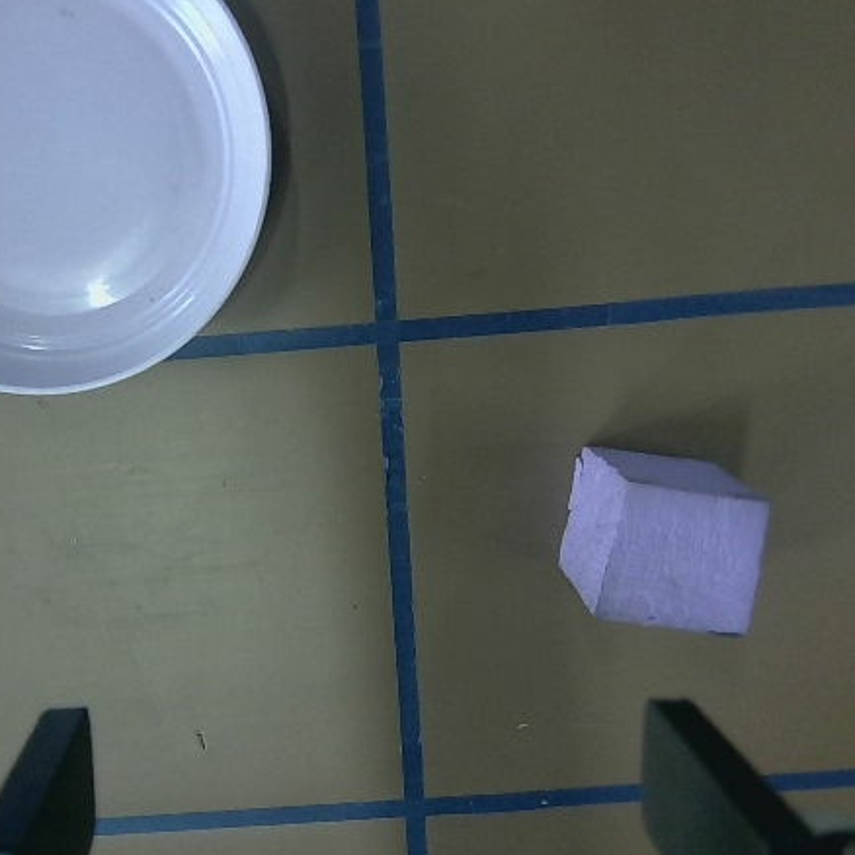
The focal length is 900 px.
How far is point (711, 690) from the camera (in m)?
0.431
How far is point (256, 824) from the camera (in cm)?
45.1
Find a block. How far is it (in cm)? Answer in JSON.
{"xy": [664, 539], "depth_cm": 35.6}
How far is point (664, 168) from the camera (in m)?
0.384
